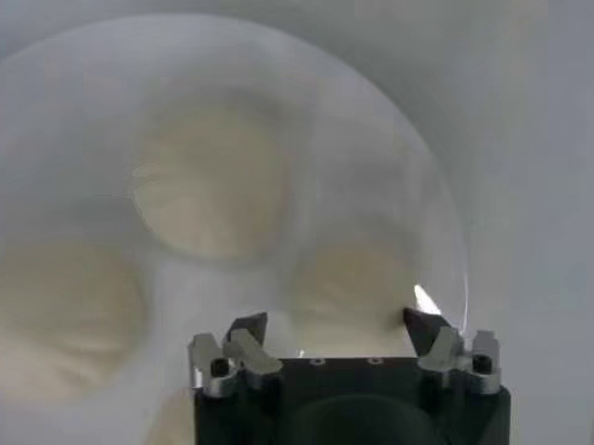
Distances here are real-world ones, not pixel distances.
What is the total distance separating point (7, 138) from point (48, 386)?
0.123 meters

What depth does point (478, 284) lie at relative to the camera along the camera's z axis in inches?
10.90

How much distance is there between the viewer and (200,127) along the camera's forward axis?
0.727 feet

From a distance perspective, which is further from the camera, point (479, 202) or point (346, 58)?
point (479, 202)

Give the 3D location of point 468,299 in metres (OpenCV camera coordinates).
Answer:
(0.122, 0.055, 0.276)

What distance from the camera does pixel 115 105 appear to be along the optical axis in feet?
0.680

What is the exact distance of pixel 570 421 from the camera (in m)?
0.306

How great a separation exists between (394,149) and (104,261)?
0.173m

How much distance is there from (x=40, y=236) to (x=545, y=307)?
0.336 metres

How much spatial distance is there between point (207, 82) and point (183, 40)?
2.2cm

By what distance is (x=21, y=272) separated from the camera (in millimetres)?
207

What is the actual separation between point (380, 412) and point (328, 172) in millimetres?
142

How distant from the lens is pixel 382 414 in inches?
5.14

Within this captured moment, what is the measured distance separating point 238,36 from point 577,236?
283 mm

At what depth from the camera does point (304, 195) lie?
0.787 feet

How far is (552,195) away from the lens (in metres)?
0.288

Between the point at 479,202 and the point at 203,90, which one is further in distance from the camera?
the point at 479,202

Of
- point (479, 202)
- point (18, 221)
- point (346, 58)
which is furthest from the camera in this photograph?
point (479, 202)

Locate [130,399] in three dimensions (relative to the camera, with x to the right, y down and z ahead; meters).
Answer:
(-0.094, 0.100, 0.226)

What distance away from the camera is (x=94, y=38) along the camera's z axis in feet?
0.626

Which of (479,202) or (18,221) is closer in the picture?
(18,221)

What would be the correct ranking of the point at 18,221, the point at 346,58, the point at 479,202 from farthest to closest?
the point at 479,202 → the point at 346,58 → the point at 18,221

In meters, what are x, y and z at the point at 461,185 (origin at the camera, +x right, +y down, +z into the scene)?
(0.114, -0.025, 0.270)
